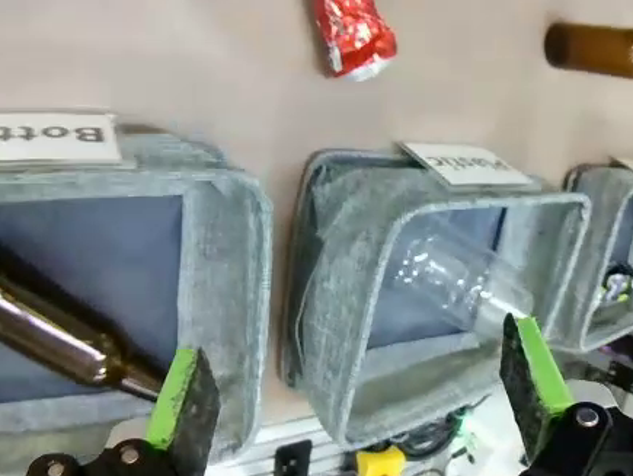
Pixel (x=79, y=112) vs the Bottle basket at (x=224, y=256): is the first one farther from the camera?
No.
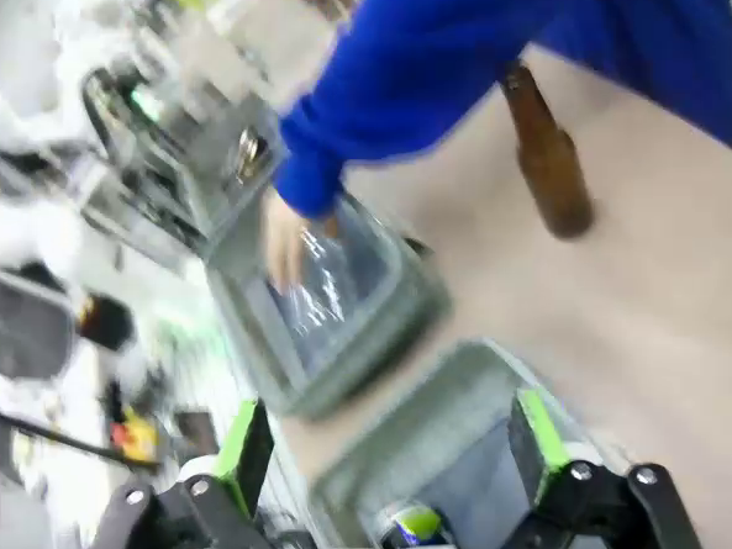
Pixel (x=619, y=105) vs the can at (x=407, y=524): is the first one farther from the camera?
Yes.
